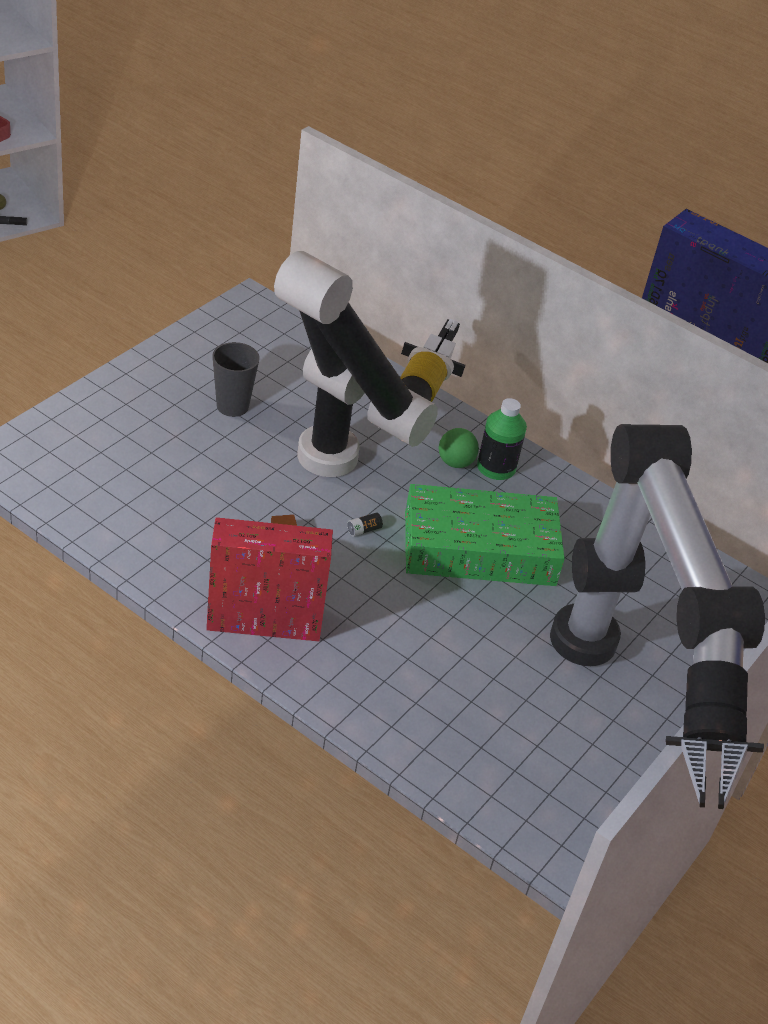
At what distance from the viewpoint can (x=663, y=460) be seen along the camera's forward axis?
1.864 metres

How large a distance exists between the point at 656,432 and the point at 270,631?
629 millimetres

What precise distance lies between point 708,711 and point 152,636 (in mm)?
1510

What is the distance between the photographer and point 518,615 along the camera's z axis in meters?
2.207

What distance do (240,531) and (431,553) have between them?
338mm

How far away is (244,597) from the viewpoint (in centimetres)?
205.9

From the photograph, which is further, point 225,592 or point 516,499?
point 516,499

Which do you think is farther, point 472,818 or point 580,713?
point 580,713

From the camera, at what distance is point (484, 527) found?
2245mm

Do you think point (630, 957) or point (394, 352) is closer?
point (630, 957)

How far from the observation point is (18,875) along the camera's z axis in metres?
2.534

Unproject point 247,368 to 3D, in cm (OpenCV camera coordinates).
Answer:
(-23.0, -24.1, 244.7)

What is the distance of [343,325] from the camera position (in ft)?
6.935

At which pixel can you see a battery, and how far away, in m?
(365,524), 2.275 m

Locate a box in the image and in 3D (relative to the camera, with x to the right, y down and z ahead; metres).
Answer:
[483,535], at (0.153, 0.036, 2.232)

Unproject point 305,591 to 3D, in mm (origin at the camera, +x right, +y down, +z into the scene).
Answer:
(-110, 112, 2047)

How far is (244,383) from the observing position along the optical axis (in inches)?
94.46

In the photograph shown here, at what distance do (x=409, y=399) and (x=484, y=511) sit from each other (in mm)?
211

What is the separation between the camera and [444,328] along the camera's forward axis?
252.3 centimetres
